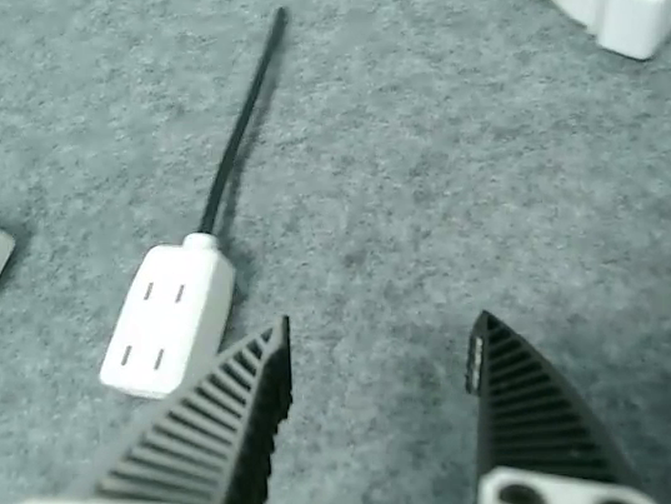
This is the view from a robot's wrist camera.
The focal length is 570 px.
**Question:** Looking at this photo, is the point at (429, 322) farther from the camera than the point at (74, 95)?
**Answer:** No.

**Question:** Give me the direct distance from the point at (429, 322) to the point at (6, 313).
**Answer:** Around 6 inches.

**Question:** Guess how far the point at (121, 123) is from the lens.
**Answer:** Around 9 inches.

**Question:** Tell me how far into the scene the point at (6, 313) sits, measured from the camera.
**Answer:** Around 8 inches.

